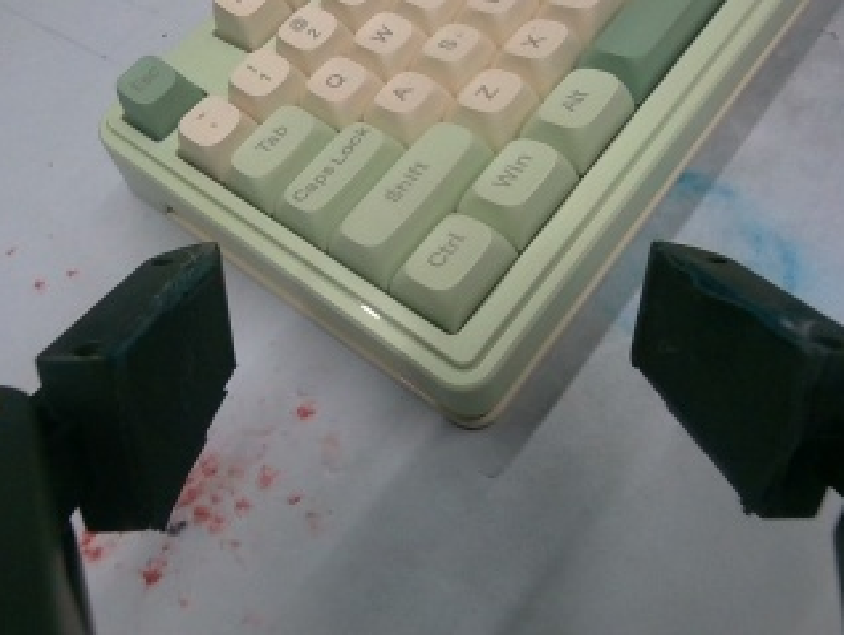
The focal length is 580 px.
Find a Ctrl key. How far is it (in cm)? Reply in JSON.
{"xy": [460, 261], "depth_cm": 11.6}
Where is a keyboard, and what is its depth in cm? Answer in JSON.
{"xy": [420, 150], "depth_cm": 13.1}
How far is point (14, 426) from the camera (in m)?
0.067
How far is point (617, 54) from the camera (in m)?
0.131
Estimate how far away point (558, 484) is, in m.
0.119
